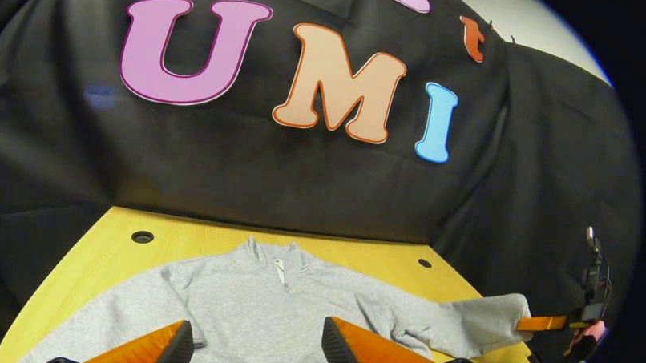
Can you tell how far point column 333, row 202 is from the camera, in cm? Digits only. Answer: 69
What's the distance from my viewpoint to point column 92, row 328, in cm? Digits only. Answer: 19
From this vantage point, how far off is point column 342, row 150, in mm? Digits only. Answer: 646
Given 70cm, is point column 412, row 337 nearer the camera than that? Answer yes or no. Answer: yes
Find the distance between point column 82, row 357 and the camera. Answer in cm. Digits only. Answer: 14
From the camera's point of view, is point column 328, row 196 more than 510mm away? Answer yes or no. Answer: yes
